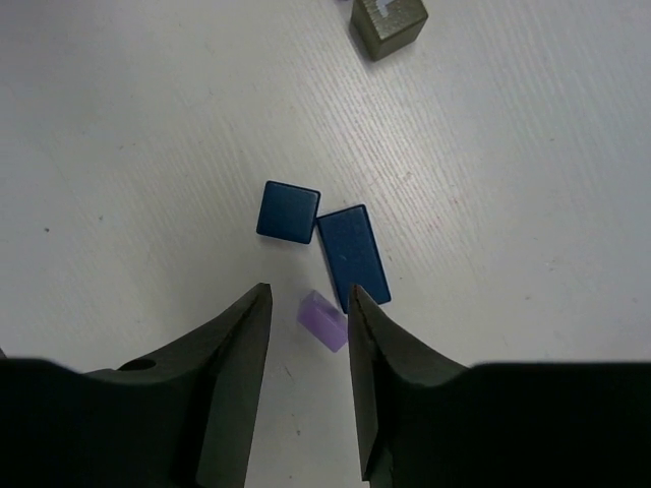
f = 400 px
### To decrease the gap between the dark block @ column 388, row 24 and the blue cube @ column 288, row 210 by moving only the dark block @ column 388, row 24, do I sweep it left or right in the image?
left

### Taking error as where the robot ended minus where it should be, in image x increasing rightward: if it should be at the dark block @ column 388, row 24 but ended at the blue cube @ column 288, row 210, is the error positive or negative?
negative

